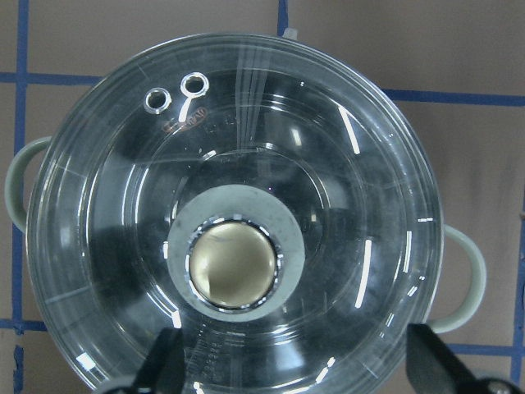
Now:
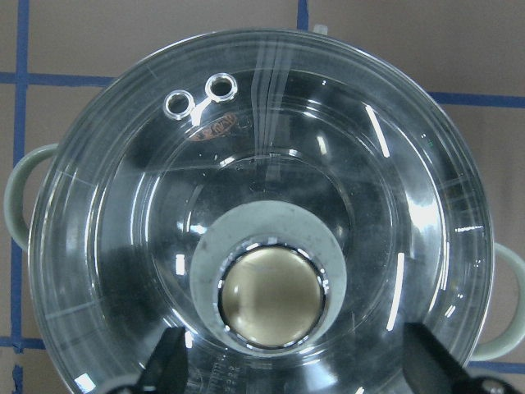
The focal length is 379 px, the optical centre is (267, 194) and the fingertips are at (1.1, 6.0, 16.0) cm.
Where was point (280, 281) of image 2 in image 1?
[239, 251]
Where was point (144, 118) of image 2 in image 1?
[129, 113]
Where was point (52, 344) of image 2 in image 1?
[54, 326]
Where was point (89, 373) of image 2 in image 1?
[88, 353]
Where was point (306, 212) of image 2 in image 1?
[268, 194]
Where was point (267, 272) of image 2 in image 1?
[228, 243]
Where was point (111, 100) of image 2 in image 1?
[99, 97]
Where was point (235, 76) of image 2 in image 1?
[208, 75]
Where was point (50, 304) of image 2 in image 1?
[49, 288]
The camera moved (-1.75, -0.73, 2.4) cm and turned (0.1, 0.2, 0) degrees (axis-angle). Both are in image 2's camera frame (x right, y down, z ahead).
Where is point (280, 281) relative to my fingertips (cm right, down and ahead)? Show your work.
Match in image 1: (239, 251)
Lens distortion: small
Without the rotation = (239, 251) rotated by (-0.1, -0.2, 0) degrees = (238, 252)
Shift in x = 238 - 280 = -42 px
Pixels from centre = 238 - 267 = -29 px
Depth = (focal length · move right - pixels from centre · move ahead) / shift = (379 · (-1.75) - (-29) · 2.4) / (-42) = (-663.25 - (-69.6)) / (-42) = -593.65 / (-42) = 14.1 cm
Right of the camera = (x - centre x) · depth / focal length = (280 - 267) · 14.1 / 379 = 0.5 cm
Down from the camera = (y - centre y) · depth / focal length = (281 - 194) · 14.1 / 379 = 3.2 cm
From the fingertips = (right, down, depth) - fingertips = (0.5, 3.2, 14.1) - (1.1, 6.0, 16.0) = (-0.6, -2.8, -1.9) cm
Between the fingers? no
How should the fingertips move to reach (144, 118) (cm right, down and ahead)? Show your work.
Match in image 1: (129, 113)
Lens distortion: small
Without the rotation = (129, 113) rotated by (-0.1, -0.2, 0) degrees = (128, 114)
Shift in x = 128 - 144 = -16 px
Pixels from centre = 128 - 267 = -139 px
Depth = (focal length · move right - pixels from centre · move ahead) / shift = (379 · (-1.75) - (-139) · 2.4) / (-16) = (-663.25 - (-333.6)) / (-16) = -329.65 / (-16) = 20.6 cm
Right of the camera = (x - centre x) · depth / focal length = (144 - 267) · 20.6 / 379 = -6.7 cm
Down from the camera = (y - centre y) · depth / focal length = (118 - 194) · 20.6 / 379 = -4.1 cm
From the fingertips = (right, down, depth) - fingertips = (-6.7, -4.1, 20.6) - (1.1, 6.0, 16.0) = (-7.8, -10.1, 4.6) cm
Between the fingers? no
